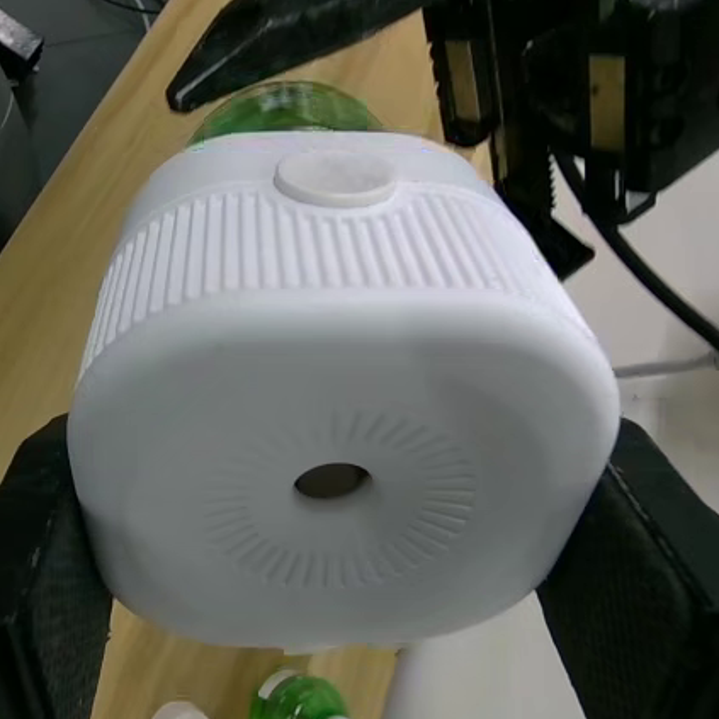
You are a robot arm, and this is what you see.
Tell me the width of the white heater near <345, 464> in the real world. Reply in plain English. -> A gripper closing on the white heater near <345, 464> needs an opening of about 5.3 centimeters.
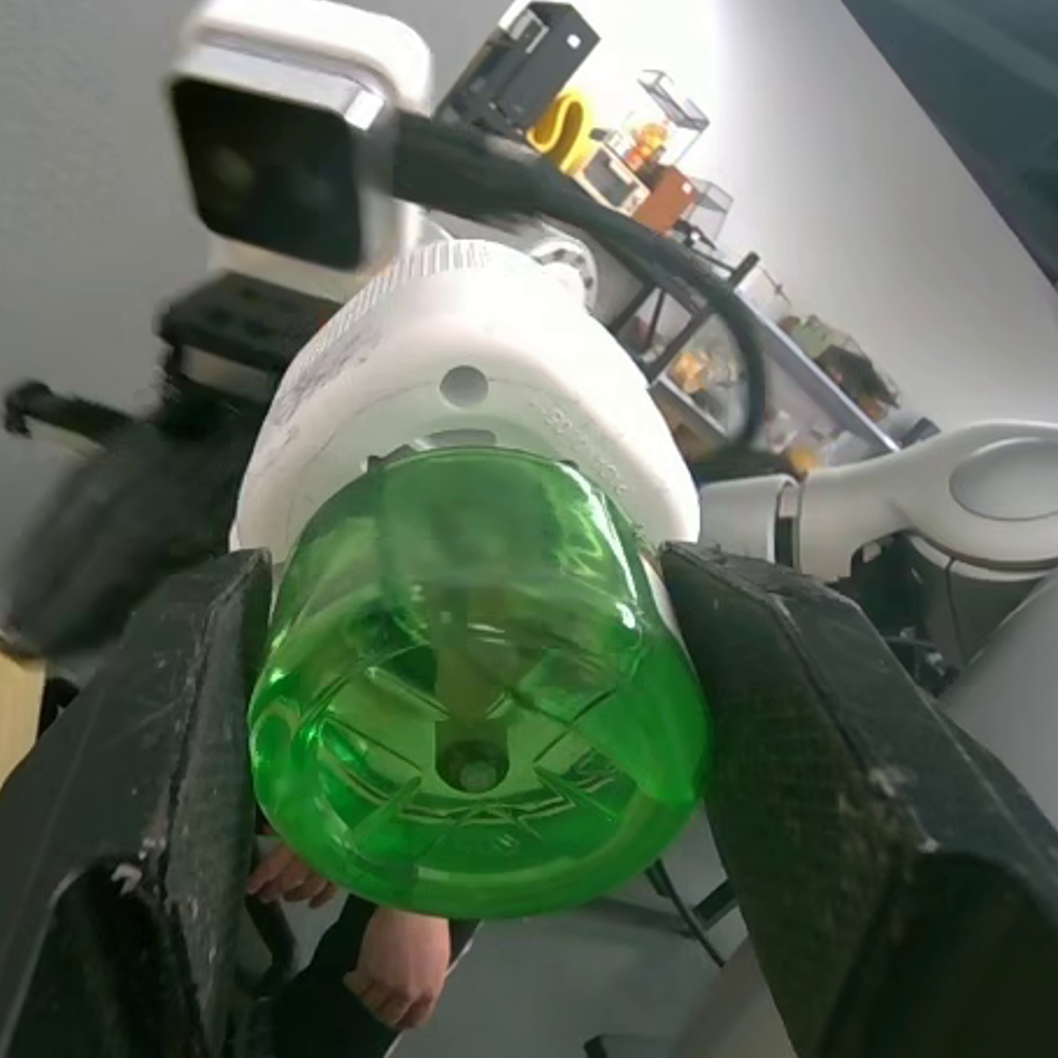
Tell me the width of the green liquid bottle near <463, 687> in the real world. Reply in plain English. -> A gripper closing on the green liquid bottle near <463, 687> needs an opening of about 4.0 centimeters.
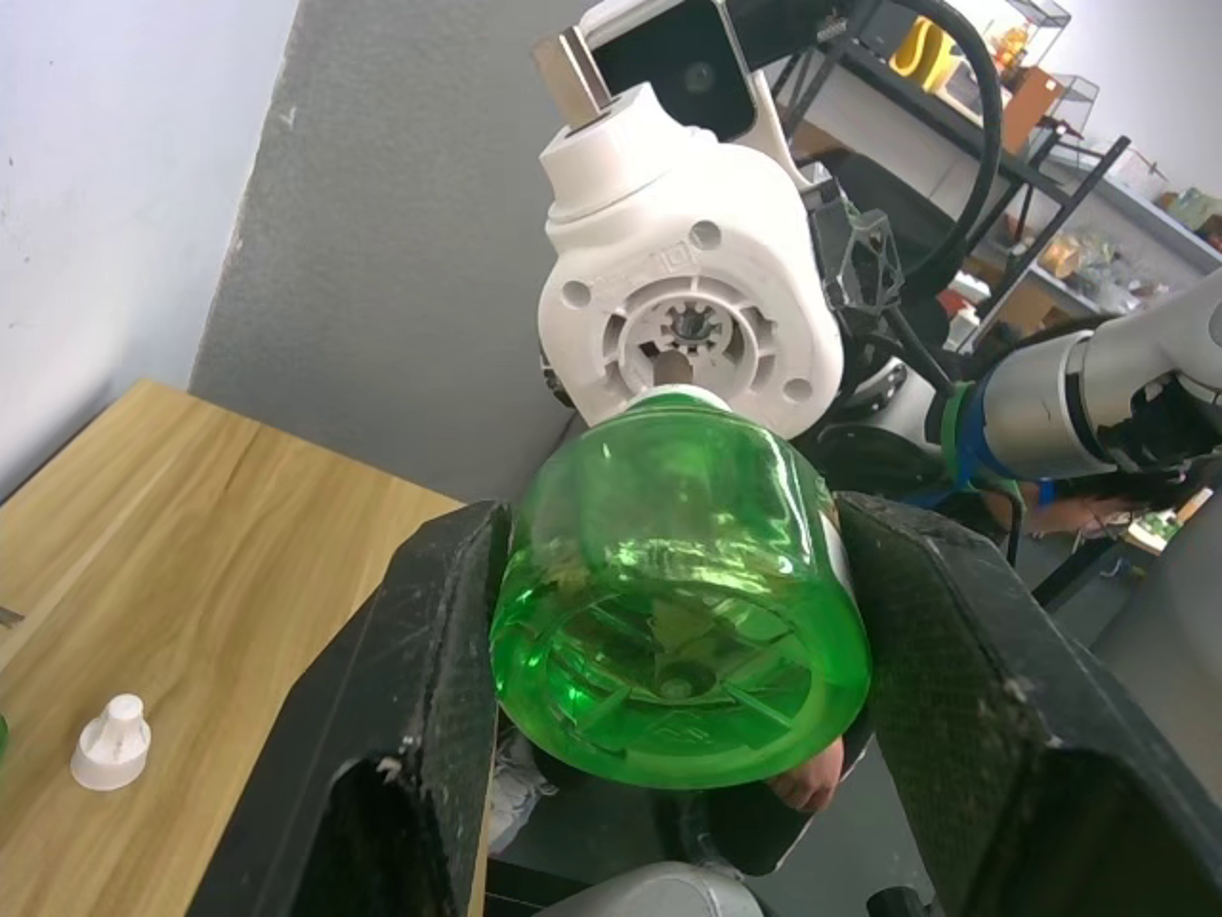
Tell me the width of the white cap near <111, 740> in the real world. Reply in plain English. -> A gripper closing on the white cap near <111, 740> needs an opening of about 2.6 centimeters.
